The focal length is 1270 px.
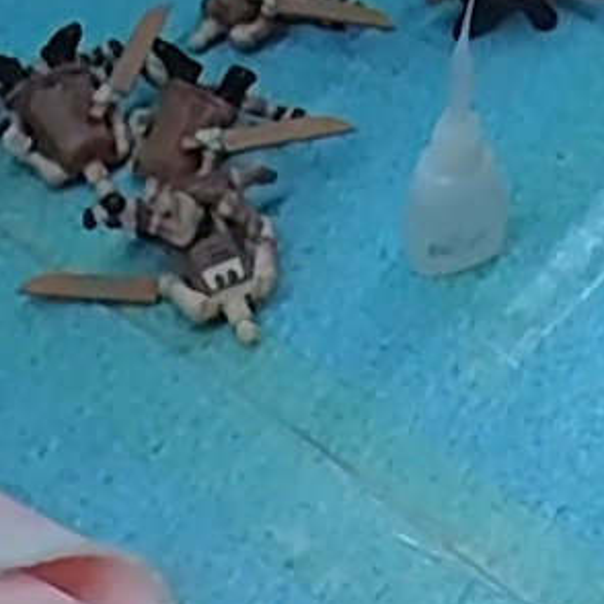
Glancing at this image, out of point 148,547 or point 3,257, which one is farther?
point 3,257

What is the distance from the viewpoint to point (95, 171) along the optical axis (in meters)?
0.45

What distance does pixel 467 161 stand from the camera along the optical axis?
39.1cm

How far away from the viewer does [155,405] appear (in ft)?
1.33

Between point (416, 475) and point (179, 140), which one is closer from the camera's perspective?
point (416, 475)

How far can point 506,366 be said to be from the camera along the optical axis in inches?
16.01

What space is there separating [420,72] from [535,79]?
44 mm

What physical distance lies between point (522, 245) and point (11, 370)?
0.17m

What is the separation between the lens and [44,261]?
1.436 feet

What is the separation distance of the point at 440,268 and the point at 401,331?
0.03 metres

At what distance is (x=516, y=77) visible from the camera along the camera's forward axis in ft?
1.56

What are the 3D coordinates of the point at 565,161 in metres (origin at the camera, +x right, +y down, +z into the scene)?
(0.096, -0.051, 0.453)

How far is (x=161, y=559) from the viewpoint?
0.38 metres

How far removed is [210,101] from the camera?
44.3 centimetres

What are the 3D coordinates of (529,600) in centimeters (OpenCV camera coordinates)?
(6.6, 8.7, 36.3)

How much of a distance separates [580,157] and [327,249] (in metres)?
0.10

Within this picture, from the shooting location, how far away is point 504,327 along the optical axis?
16.32 inches

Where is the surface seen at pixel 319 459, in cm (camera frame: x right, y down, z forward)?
(0.5, 4.8, 38.9)

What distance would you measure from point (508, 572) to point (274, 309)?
0.12m

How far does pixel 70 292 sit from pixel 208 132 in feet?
0.23
